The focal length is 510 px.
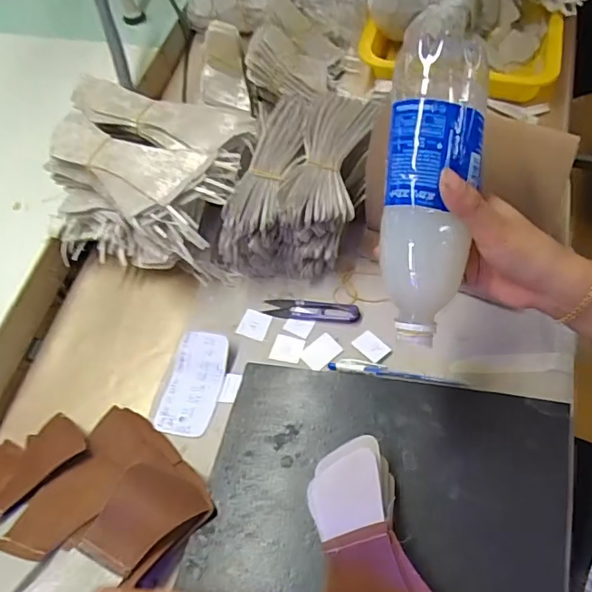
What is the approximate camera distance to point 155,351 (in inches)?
22.38

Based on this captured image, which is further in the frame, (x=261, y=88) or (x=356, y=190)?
(x=261, y=88)

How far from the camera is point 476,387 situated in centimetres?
46.4

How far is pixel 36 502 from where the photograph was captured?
18.20 inches

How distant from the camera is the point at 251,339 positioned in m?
0.545

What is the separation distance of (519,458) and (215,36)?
59.0 cm

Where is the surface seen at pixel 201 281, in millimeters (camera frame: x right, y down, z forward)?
(-93, -10, 591)

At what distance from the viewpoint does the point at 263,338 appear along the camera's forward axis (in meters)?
0.544

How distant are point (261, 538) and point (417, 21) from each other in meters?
0.624

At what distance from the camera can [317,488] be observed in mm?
388

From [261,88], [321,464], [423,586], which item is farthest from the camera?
[261,88]

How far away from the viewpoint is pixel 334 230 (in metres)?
0.538

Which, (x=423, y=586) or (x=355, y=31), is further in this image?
(x=355, y=31)

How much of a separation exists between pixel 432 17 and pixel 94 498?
653mm

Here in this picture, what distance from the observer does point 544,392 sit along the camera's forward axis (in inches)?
17.69

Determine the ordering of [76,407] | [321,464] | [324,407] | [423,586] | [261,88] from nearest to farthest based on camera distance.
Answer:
[423,586]
[321,464]
[324,407]
[76,407]
[261,88]

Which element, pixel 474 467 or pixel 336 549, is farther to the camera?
pixel 474 467

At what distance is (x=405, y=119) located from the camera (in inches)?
13.70

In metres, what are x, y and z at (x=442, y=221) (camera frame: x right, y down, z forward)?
(0.104, -0.050, 0.356)

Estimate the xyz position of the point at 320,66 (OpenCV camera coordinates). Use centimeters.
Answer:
(4.1, -27.7, 70.0)

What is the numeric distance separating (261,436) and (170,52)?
0.574m

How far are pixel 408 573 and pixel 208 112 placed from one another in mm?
479

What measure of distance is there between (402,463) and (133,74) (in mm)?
567
